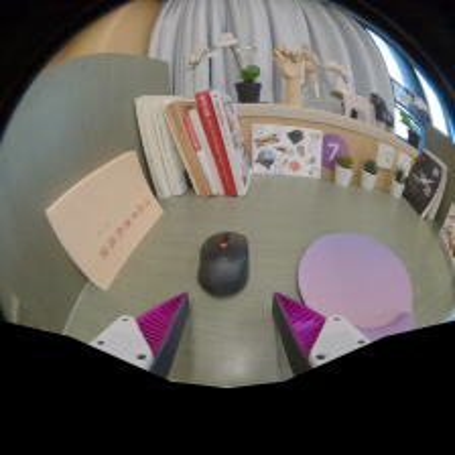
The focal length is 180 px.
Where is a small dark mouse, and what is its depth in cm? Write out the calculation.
Pixel: (224, 267)
Opposite edges: (200, 264), (248, 264)
Apparent size = 248 - 200 = 48 px
Real size ≈ 6.0 cm
Depth = focal length * real size / apparent size = 180 * 6.0 / 48 = 22.5 cm
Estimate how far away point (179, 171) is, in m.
0.407
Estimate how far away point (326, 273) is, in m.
0.216
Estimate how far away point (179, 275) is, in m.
0.239
